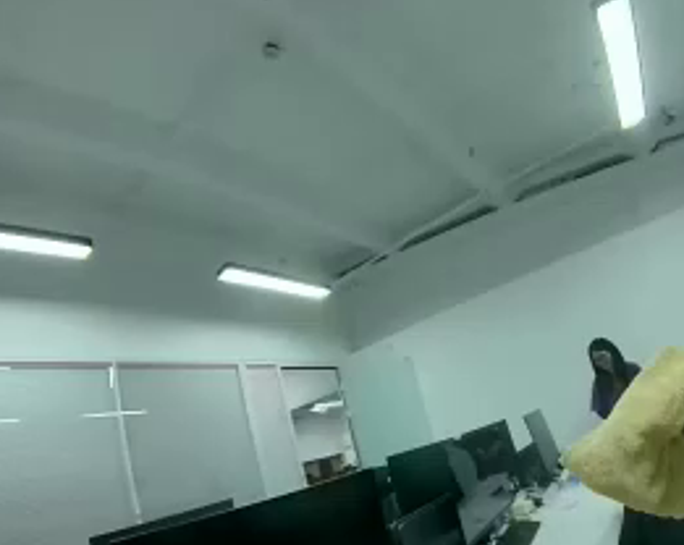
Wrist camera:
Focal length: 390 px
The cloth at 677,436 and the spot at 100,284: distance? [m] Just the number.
3.72
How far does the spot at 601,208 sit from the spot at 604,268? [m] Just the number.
0.64
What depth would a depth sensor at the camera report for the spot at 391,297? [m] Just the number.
4.86
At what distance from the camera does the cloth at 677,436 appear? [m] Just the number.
0.17
